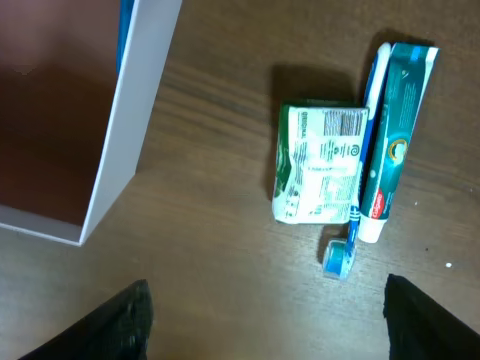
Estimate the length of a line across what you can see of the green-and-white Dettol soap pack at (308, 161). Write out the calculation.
True size ≈ 5.7 cm
Edge pixels: (277, 159), (359, 166)
Size in pixels = √((359 − 277)² + (166 − 159)²) = 82 px
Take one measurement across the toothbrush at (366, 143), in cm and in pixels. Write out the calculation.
True size ≈ 17.9 cm
Edge pixels: (334, 277), (390, 50)
Size in pixels = √((390 − 334)² + (277 − 50)²) = 234 px
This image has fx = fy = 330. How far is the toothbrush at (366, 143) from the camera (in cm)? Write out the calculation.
Depth = focal length × true size / size in pixels = 330 × 17.9 / 234 = 25.2 cm
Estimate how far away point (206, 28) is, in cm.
20.6
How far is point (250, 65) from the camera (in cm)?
21.7
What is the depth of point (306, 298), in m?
0.304
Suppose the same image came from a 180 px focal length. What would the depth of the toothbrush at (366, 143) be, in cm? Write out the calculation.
Depth = focal length × true size / size in pixels = 180 × 17.9 / 234 = 13.8 cm
